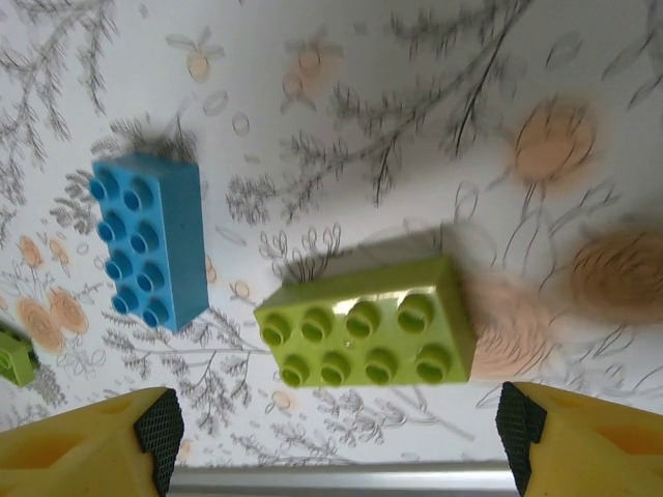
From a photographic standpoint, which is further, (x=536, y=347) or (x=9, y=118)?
(x=9, y=118)

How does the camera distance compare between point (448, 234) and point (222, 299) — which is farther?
point (222, 299)

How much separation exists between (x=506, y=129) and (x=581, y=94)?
1.7 centimetres

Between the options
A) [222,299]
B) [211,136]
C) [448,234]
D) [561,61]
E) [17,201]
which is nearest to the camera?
[561,61]

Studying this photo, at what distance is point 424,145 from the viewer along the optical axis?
10.9 cm

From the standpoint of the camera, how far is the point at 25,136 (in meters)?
0.18

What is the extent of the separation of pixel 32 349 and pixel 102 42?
0.736 ft

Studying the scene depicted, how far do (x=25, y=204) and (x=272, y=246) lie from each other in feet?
0.49

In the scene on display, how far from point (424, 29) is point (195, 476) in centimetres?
25.2

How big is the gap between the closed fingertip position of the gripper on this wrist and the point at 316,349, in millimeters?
37

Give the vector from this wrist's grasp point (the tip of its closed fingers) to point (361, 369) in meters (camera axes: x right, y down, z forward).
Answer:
(0.007, 0.002, 0.033)

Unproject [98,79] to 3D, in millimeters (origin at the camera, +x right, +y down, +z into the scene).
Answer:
(-88, -63, 149)

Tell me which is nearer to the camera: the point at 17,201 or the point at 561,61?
the point at 561,61

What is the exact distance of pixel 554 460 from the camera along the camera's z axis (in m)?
0.07

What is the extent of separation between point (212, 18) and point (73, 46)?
0.219 ft

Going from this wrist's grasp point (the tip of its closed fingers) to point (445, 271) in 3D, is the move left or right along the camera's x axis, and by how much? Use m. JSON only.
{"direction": "right", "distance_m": 0.030}

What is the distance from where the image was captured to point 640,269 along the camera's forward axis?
99 mm

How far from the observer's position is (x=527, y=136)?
9.7 cm

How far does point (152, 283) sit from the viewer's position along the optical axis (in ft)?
0.47

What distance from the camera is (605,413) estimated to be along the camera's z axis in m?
0.07

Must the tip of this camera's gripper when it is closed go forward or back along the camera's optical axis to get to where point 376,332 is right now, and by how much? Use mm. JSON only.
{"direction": "forward", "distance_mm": 24}

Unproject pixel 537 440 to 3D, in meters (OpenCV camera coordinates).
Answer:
(0.040, 0.038, 0.078)

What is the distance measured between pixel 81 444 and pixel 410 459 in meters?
0.13

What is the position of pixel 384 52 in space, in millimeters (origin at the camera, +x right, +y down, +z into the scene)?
(13, -51, 104)

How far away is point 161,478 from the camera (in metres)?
0.08

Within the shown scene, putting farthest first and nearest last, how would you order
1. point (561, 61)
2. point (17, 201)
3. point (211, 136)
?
1. point (17, 201)
2. point (211, 136)
3. point (561, 61)

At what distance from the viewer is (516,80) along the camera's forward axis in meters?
0.09
